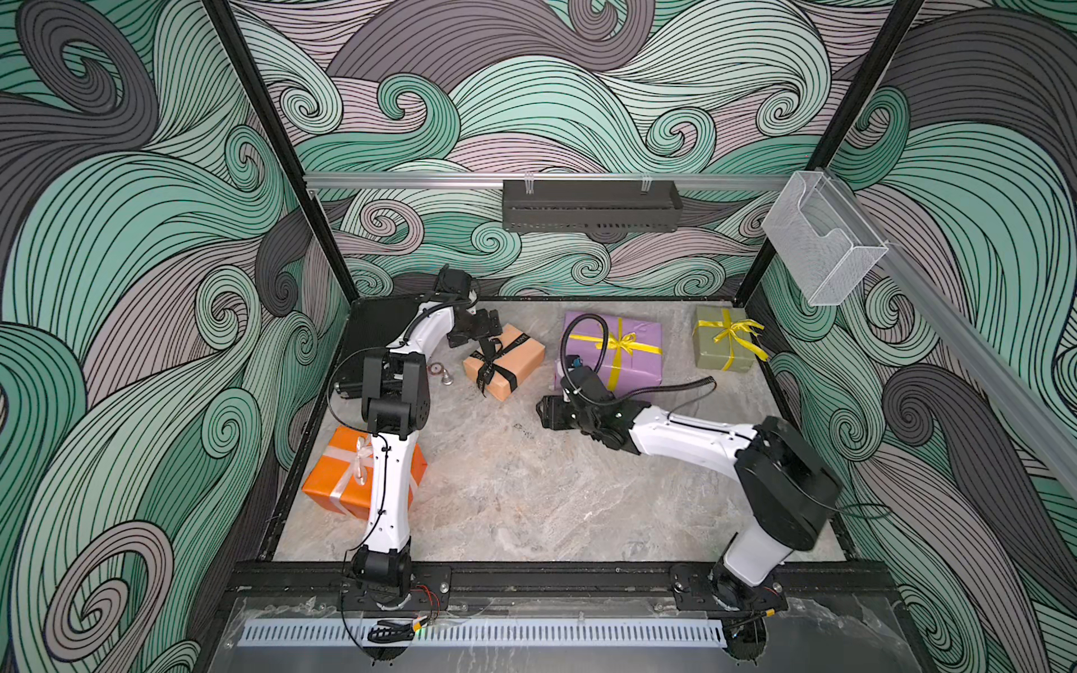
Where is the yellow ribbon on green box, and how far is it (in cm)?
(734, 331), 106.2 cm
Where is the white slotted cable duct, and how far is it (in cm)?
(305, 632), 71.0 cm
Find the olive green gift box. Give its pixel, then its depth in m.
(723, 337), 1.056 m
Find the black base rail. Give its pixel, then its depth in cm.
(253, 586), 75.9 cm
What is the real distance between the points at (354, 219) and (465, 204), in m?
0.300
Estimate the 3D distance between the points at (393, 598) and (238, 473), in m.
0.392
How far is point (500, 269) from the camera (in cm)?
119.6
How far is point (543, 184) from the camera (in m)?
0.970
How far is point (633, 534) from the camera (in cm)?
81.4
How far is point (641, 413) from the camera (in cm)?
64.2
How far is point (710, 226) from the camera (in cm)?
109.3
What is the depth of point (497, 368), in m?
0.989
